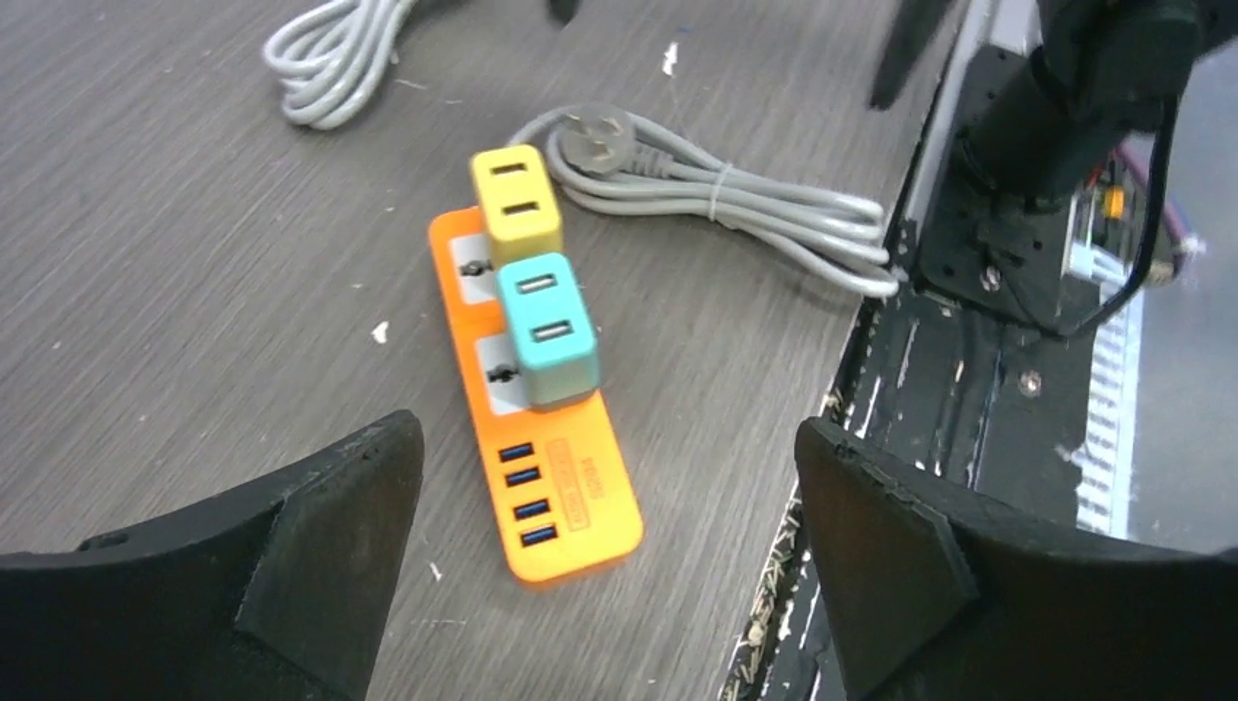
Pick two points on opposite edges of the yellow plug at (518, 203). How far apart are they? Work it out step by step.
Real size ≈ 2.6 cm
Edge pixels: (483, 212), (554, 195)
Apparent size = √((554 − 483)² + (212 − 195)²) = 73 px
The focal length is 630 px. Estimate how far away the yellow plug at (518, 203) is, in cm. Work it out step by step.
Distance = focal length × real size ÷ apparent size = 630 × 2.6 ÷ 73 = 22.4 cm
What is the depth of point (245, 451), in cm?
24.9
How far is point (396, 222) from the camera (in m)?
0.303
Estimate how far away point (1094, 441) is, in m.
0.285
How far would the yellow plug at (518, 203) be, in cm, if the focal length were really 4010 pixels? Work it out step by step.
Distance = focal length × real size ÷ apparent size = 4010 × 2.6 ÷ 73 = 142.8 cm
